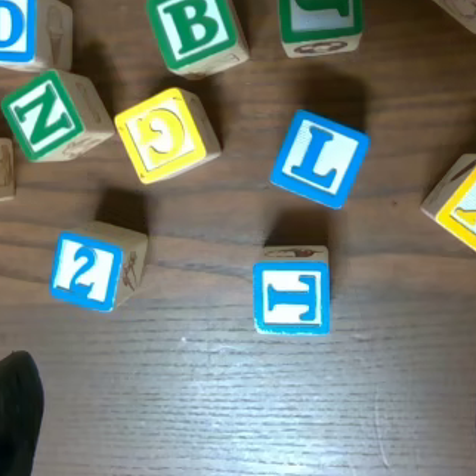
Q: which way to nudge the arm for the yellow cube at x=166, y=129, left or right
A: Hmm, left.
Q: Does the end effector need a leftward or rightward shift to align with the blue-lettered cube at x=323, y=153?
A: Going by the photo, right.
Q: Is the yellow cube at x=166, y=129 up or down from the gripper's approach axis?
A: It's up.
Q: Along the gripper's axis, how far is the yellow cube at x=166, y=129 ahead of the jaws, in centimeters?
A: Still 11.3 centimeters.
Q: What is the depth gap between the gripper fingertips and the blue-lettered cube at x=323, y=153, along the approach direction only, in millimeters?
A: Something like 102 millimeters.
